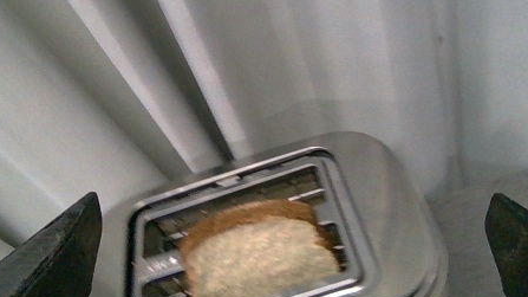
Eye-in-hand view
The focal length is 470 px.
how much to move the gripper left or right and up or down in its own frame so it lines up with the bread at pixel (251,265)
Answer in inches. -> left 0.2 and down 6.6
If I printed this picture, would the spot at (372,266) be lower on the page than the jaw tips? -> yes
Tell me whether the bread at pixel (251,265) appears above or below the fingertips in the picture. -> below
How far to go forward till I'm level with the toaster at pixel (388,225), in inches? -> 5.5
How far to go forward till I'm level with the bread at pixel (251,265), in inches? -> 5.0
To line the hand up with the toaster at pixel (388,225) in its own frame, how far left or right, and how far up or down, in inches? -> right 3.2 and down 5.7
